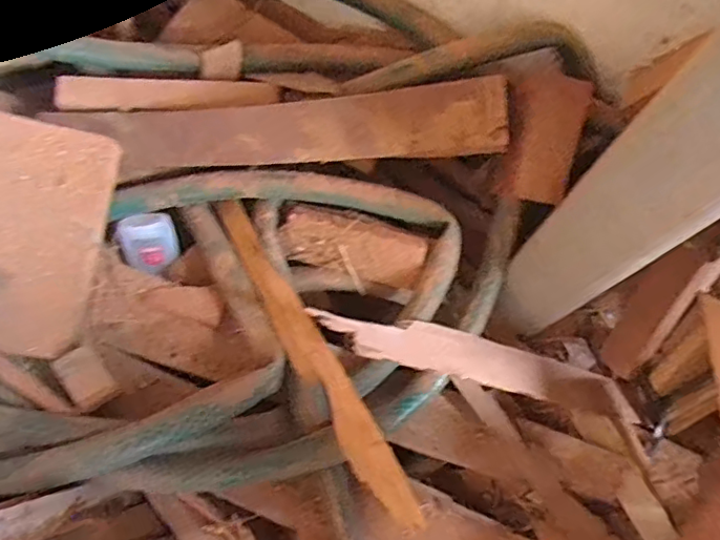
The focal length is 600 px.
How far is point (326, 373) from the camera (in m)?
0.360
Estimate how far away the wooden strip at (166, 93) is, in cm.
40.5
